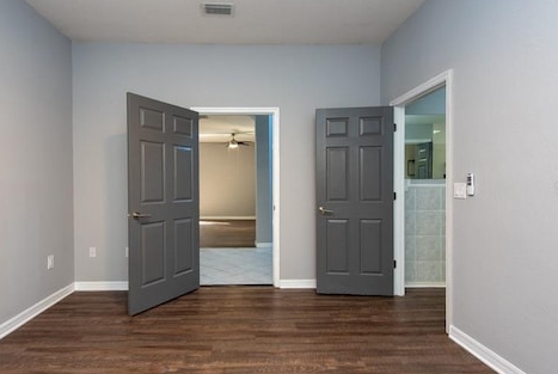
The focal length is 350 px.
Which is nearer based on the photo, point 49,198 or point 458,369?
point 458,369

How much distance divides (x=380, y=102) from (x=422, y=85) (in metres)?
0.93

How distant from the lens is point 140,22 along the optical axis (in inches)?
130

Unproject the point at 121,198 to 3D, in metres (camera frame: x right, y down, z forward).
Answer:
(-1.79, 0.13, 3.78)

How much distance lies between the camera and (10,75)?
2673 millimetres

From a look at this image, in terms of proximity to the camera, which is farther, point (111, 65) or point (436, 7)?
point (111, 65)

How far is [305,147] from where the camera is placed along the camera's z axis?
4.12m

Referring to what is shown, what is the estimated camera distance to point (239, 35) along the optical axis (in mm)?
3722

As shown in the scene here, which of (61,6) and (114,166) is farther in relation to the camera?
(114,166)

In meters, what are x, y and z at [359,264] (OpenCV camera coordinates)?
(0.84, 0.84, 3.87)

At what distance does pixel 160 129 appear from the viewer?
11.1 ft

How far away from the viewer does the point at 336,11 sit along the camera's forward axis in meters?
3.31

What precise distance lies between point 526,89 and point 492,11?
628 millimetres

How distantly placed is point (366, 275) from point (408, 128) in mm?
2650

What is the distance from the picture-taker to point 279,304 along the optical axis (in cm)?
351

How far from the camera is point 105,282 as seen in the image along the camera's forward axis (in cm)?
377

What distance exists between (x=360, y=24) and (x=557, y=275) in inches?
108

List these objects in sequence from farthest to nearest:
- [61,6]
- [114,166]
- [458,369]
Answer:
[114,166] > [61,6] > [458,369]

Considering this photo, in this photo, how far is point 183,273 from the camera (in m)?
3.70

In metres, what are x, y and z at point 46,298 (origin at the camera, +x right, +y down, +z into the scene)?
(-2.26, 1.08, 3.16)

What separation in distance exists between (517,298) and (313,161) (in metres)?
2.33

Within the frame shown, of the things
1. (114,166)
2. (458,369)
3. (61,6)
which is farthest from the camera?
(114,166)

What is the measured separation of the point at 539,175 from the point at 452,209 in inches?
31.4
